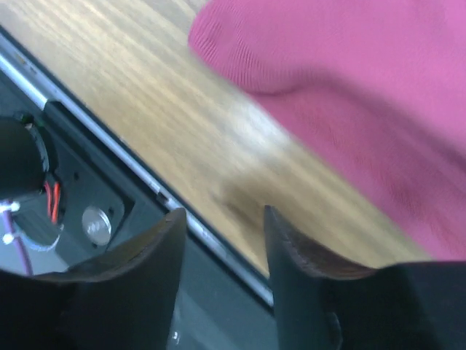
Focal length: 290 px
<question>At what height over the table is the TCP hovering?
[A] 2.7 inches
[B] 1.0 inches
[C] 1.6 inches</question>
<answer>B</answer>
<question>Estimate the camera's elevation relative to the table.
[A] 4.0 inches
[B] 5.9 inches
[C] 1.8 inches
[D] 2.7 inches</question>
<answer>B</answer>
